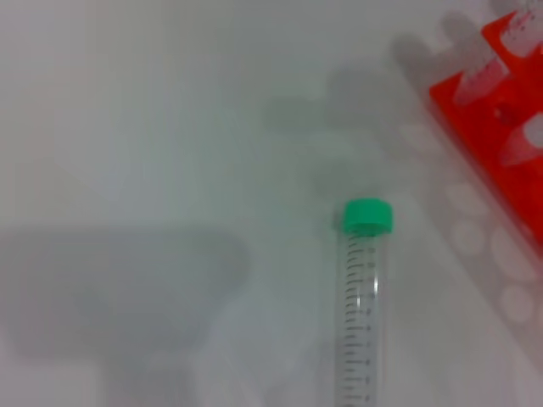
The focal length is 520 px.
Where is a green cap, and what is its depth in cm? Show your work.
Pixel: (368, 216)
Opposite edges: (344, 217), (393, 217)
Apparent size = 393 − 344 = 49 px
Physical size ≈ 2.0 cm
Depth = focal length × physical size / apparent size = 520 × 2.0 / 49 = 21.2 cm
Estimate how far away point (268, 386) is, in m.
0.201
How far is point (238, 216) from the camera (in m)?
0.222
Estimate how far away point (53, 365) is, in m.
0.189
